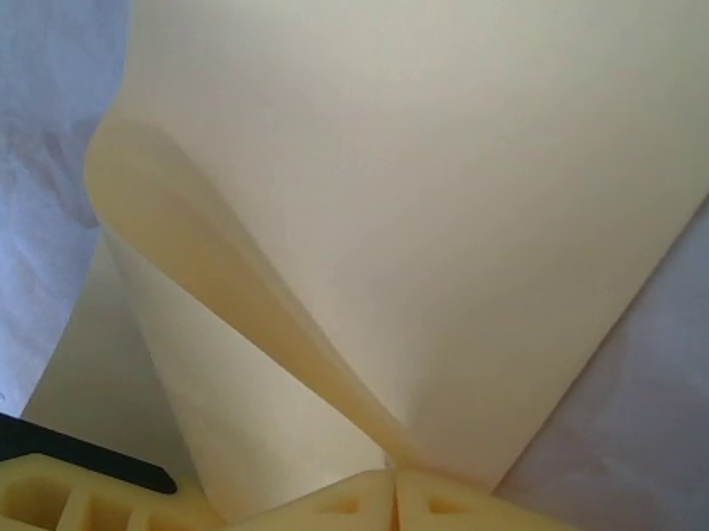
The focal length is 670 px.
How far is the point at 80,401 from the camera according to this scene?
168 mm

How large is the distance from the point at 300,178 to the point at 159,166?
37mm

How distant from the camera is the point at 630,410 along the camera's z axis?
73 millimetres

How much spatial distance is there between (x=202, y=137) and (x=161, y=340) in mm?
49

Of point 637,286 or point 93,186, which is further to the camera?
point 93,186

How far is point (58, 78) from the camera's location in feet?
0.461

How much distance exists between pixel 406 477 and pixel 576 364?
0.088 feet

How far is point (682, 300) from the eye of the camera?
0.214ft

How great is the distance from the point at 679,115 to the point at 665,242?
1.3 centimetres

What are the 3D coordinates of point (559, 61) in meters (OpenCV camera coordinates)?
(0.021, -0.021, 0.067)

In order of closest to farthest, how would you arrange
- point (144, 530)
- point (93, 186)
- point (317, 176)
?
point (317, 176), point (144, 530), point (93, 186)

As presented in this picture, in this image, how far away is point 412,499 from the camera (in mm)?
80

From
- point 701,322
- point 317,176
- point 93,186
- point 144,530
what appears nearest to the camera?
point 701,322

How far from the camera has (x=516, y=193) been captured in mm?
75

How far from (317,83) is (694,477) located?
67 mm

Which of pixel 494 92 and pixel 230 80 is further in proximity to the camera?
pixel 230 80

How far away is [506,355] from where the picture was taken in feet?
0.269

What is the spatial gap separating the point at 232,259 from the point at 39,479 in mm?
51

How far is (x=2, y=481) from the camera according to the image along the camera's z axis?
0.378 feet

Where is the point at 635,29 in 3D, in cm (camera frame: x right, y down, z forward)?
(2.7, -2.3, 6.1)

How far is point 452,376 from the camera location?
0.293ft

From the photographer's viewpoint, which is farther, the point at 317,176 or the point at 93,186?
the point at 93,186

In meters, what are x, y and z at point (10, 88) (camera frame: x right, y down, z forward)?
(-0.079, -0.041, 0.157)
